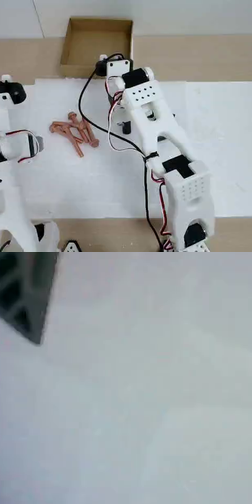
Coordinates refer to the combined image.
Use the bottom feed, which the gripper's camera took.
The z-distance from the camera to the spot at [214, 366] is 207 millimeters.
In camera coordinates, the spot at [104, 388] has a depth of 214 millimeters.
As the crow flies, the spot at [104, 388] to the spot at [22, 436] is 56 millimeters.
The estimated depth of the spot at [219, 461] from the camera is 211 millimeters.
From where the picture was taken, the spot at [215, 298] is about 202 millimeters away.
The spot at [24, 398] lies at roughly 218 millimeters from the camera.
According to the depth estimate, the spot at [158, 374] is 210 millimeters from the camera.
